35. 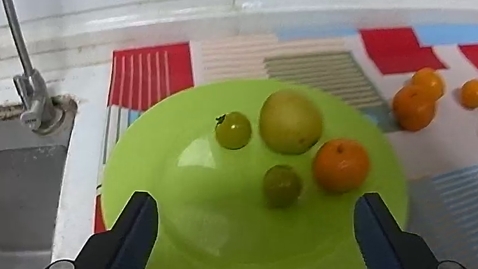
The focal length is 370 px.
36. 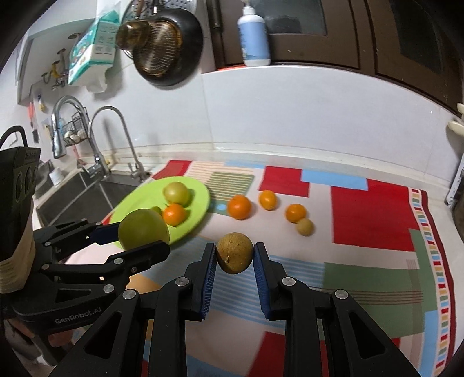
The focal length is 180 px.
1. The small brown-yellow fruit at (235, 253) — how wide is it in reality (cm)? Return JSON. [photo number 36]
{"estimate_cm": 2.4}
